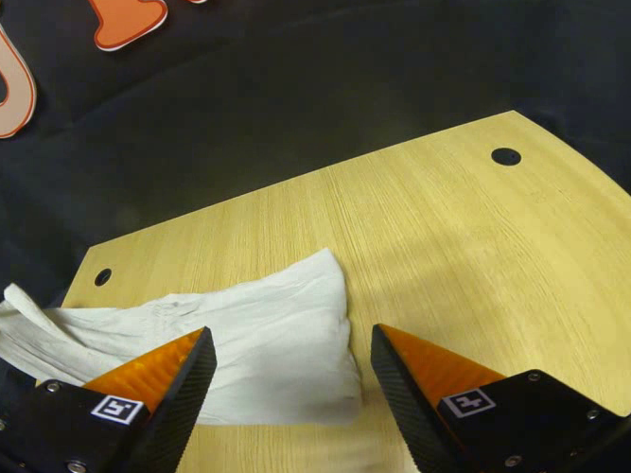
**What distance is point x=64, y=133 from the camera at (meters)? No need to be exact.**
0.37 m.

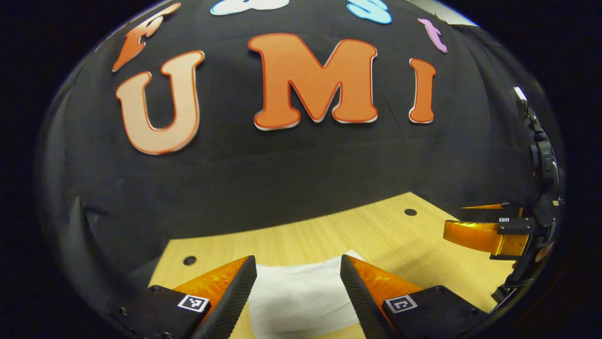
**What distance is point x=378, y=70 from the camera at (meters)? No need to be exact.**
0.38 m.

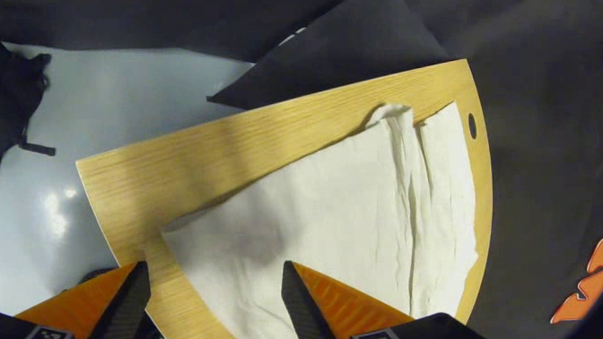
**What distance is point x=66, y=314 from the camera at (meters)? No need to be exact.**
0.07 m.

